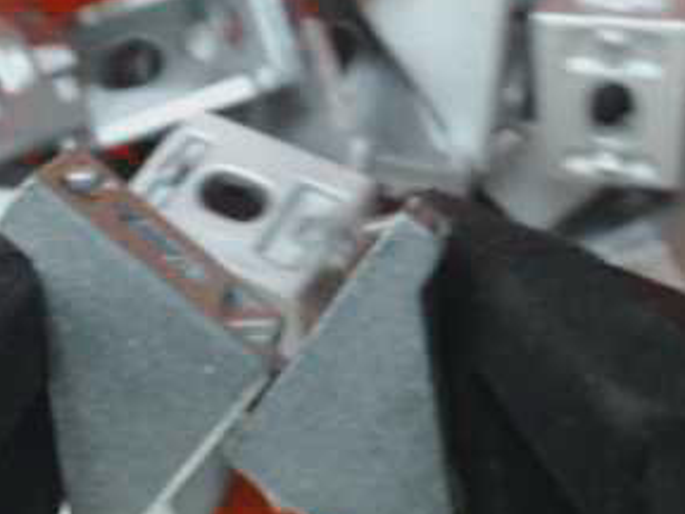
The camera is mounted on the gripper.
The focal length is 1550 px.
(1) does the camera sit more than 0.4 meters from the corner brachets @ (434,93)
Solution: No
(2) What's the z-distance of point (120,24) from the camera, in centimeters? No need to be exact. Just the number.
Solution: 21
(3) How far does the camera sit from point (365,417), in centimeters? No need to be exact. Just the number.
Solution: 13
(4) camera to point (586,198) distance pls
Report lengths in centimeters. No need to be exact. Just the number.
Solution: 23
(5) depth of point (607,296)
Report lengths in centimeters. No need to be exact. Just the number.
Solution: 12
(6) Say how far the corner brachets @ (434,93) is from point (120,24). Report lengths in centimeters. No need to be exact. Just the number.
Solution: 4
